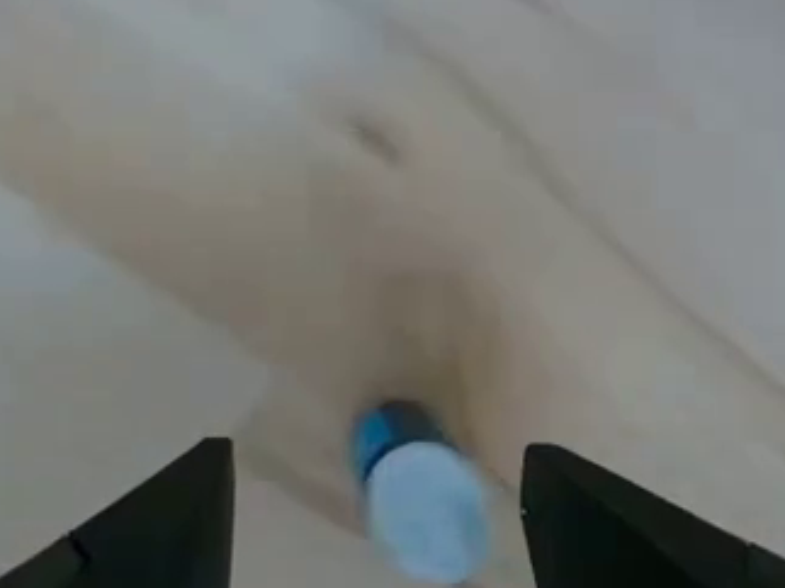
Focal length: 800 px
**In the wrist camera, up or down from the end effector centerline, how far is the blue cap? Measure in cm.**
down 1.3

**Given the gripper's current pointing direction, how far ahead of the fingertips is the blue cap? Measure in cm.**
1.3

